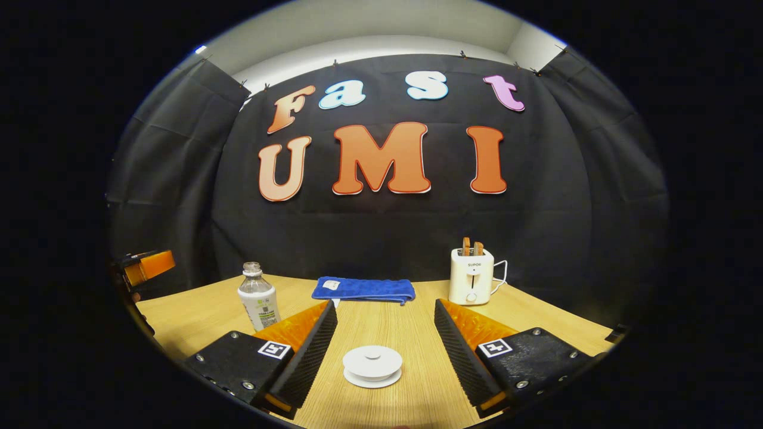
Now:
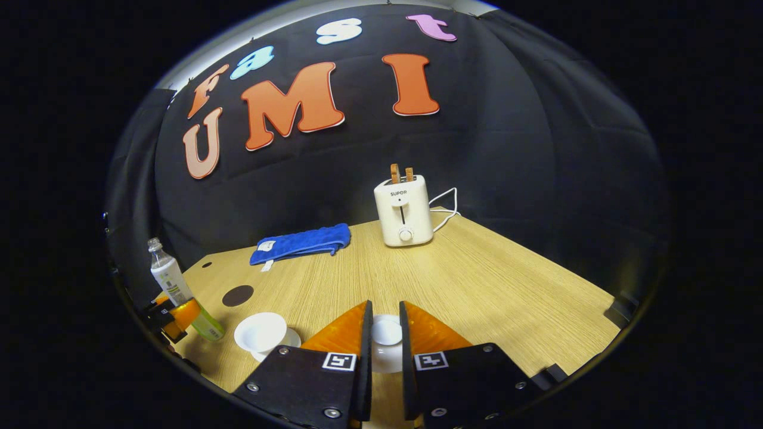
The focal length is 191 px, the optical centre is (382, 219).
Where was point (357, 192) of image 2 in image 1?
[426, 254]
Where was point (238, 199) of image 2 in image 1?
[310, 234]
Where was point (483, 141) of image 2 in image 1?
[535, 219]
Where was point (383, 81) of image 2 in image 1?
[464, 153]
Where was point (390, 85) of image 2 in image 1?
[471, 160]
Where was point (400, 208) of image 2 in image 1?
[473, 277]
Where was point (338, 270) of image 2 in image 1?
[411, 318]
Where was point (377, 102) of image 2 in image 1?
[458, 175]
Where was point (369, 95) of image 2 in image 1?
[453, 168]
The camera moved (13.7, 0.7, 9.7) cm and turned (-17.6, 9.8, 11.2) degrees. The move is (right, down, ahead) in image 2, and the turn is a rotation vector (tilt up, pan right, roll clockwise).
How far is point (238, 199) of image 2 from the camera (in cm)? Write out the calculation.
Same point in image 1: (310, 234)
Lens distortion: too large to triangulate
Depth ≈ 59.2 cm
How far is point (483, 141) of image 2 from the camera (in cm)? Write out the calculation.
Same point in image 1: (535, 219)
Lens distortion: too large to triangulate
Depth ≈ 55.7 cm
